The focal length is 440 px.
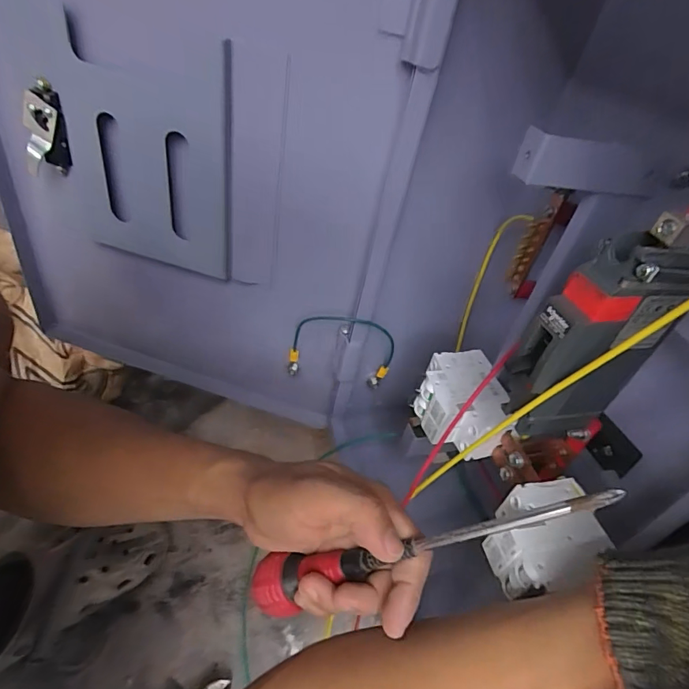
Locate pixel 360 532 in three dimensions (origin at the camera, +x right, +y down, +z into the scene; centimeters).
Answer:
(0.9, 9.9, 23.3)

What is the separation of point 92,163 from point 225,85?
16.0 centimetres

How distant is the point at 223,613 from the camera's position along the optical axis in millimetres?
539

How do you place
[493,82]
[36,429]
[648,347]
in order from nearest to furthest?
[648,347] < [36,429] < [493,82]

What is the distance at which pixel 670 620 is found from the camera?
0.176 m

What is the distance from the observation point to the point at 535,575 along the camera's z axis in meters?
0.249

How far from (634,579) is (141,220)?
45.4 cm

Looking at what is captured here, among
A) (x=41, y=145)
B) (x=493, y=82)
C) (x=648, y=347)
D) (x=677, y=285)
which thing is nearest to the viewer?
(x=677, y=285)

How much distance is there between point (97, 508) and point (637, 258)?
0.355 metres

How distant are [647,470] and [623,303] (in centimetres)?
14.5

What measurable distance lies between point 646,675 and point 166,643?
0.515 m

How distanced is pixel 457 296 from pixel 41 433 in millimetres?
439

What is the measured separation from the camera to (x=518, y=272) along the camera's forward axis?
0.362m

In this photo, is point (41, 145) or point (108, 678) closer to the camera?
point (41, 145)

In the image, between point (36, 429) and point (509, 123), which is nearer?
point (36, 429)

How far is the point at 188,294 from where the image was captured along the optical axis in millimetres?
470

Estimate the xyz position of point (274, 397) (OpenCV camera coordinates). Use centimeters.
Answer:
(-8.4, 6.4, 52.9)

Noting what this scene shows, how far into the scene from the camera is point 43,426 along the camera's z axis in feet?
1.022

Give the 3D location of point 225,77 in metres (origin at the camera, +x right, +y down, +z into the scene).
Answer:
(-0.089, -0.199, 0.330)

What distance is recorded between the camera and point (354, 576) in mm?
260

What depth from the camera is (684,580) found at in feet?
0.592

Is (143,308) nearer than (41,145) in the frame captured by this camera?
No

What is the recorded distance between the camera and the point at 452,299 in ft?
1.795
